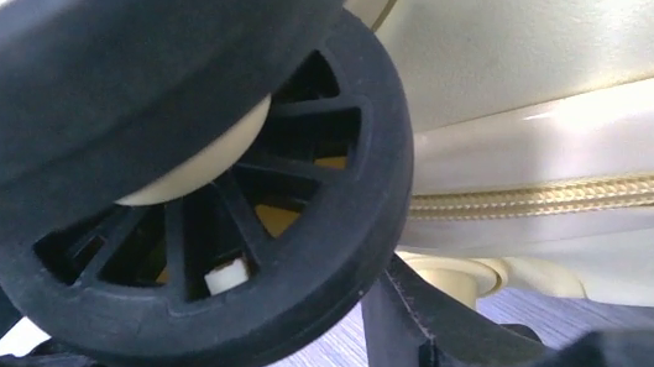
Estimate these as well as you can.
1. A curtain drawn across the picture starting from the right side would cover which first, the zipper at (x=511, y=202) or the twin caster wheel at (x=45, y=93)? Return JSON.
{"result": "the zipper"}
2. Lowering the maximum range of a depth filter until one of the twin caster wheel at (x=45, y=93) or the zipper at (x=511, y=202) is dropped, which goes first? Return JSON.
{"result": "the zipper"}
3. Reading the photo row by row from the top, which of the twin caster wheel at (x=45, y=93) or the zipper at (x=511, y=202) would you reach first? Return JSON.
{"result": "the twin caster wheel"}
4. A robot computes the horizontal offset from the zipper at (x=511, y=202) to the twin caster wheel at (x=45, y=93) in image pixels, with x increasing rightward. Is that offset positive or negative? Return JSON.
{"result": "negative"}
